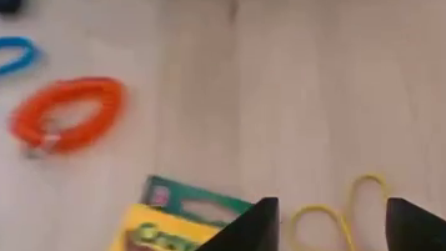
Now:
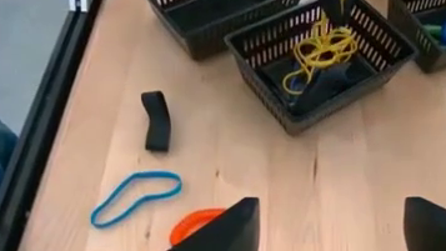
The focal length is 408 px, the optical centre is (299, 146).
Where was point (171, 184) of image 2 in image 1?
[21, 52]
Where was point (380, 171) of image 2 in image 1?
[331, 6]
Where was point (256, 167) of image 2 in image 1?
[147, 20]
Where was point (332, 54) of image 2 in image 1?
out of view
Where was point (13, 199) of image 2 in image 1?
out of view
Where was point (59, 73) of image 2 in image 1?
out of view
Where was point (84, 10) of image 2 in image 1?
out of view
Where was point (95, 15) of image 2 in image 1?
out of view
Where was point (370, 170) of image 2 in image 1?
[316, 6]
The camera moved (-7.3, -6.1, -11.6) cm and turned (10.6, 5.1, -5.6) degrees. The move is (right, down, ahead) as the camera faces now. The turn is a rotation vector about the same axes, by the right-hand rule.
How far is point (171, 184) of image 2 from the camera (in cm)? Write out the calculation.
Match in image 1: (21, 52)
Lens distortion: small
Corrected for the turn = (21, 52) rotated by (-10.6, -5.1, 5.6) degrees = (-18, 96)
Disparity in x = -18 - 171 = -189 px
Pixels from centre = -18 - 299 = -317 px
Depth = (focal length * move right - pixels from centre * move ahead) / disparity = (408 * (-7.3) - (-317) * (-11.6)) / (-189) = (-2978.4 - 3677.2) / (-189) = -6655.6 / (-189) = 35.2 cm
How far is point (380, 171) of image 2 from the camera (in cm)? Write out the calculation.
Match in image 1: (331, 6)
Lens distortion: small
Corrected for the turn = (331, 6) rotated by (-10.6, -5.1, 5.6) degrees = (303, 88)
Disparity in y = 88 - 171 = -83 px
Pixels from centre = 88 - 146 = -58 px
Depth = (focal length * move down - pixels from centre * move ahead) / disparity = (408 * (-6.1) - (-58) * (-11.6)) / (-83) = (-2488.8 - 672.8) / (-83) = -3161.6 / (-83) = 38.1 cm
